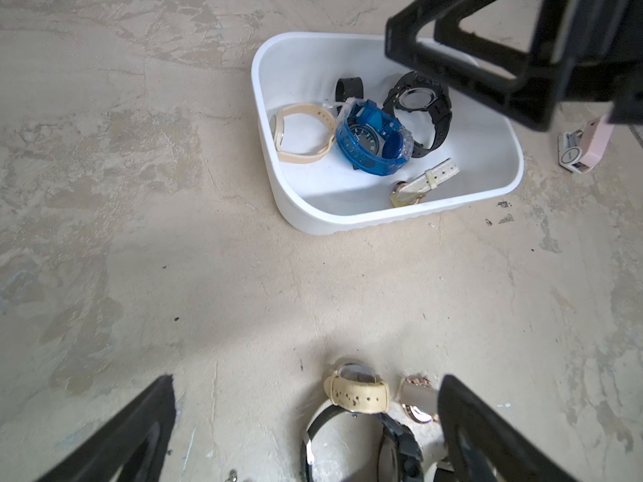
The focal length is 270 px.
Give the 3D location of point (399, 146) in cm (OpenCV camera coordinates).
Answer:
(7.4, -8.6, 26.3)

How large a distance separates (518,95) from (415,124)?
9.32 inches

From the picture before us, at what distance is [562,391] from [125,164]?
1.474 ft

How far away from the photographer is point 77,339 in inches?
6.89

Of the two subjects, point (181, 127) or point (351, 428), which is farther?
point (181, 127)

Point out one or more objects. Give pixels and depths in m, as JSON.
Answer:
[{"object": "cream-strapped watch", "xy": [358, 393], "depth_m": 0.172}, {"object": "bench", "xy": [143, 250], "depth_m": 0.202}]

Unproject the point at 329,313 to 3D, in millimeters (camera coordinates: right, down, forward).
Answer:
(6, 58, 232)

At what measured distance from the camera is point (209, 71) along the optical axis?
0.866 feet

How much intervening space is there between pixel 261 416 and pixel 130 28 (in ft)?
1.154

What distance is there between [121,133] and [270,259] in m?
0.164

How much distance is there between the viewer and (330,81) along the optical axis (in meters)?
0.273

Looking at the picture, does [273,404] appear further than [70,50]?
No

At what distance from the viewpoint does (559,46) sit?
9.0cm

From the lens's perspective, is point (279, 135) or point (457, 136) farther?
point (457, 136)

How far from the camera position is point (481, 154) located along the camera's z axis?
29.4 cm

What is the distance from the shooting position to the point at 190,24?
27.4cm

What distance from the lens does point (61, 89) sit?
0.216 meters

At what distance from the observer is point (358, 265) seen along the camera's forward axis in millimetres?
253
